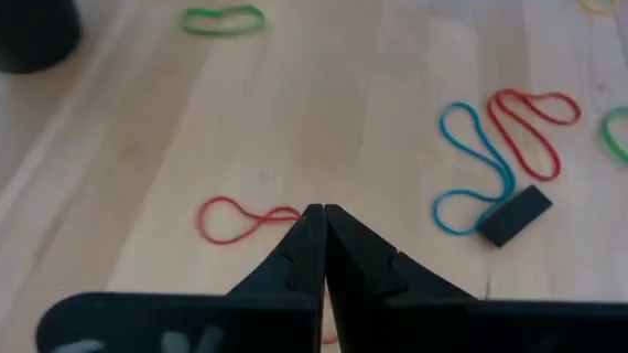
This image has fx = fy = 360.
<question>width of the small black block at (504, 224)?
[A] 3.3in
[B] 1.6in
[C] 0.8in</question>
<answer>C</answer>
